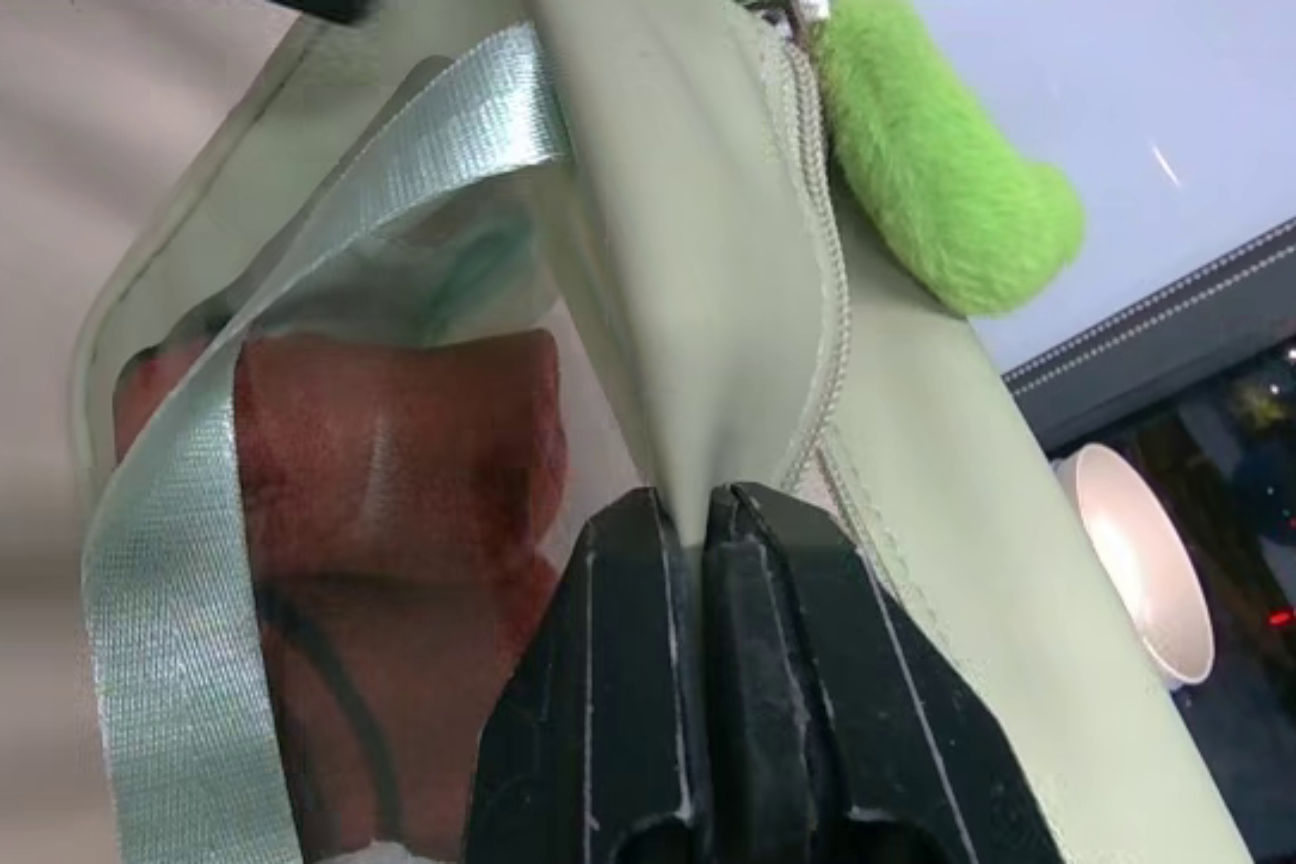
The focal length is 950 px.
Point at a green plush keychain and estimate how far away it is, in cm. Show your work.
Pixel: (982, 220)
Opposite edges: (842, 171), (953, 73)
Apparent span = sqrt((953 - 842)^2 + (171 - 73)^2) = 148 px
Actual span: about 2.3 cm
Distance = focal length * actual span / apparent span = 950 * 2.3 / 148 = 14.8 cm
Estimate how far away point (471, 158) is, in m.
0.10
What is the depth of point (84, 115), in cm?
23.6
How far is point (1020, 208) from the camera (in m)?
0.15
